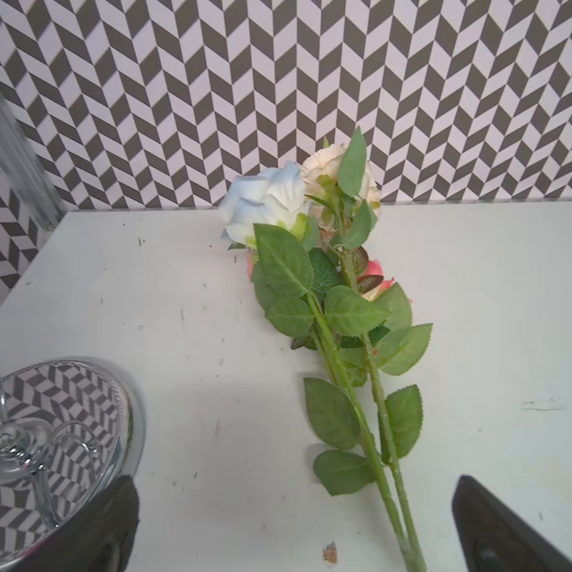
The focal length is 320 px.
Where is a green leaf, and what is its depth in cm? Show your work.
Pixel: (342, 469)
Edge pixels: (322, 483), (363, 457)
Apparent size = sqrt((363 - 322)**2 + (483 - 457)**2) = 49 px
Real size ~ 3.3 cm
Distance from the camera = focal length * real size / apparent size = 320 * 3.3 / 49 = 21.6 cm
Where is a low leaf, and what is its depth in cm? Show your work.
Pixel: (352, 316)
Edge pixels: (325, 299), (373, 328)
Apparent size = sqrt((373 - 325)**2 + (328 - 299)**2) = 56 px
Real size ~ 4.1 cm
Distance from the camera = focal length * real size / apparent size = 320 * 4.1 / 56 = 23.4 cm
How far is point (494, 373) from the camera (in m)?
0.28
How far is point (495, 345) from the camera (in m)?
0.29
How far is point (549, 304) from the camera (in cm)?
32.2
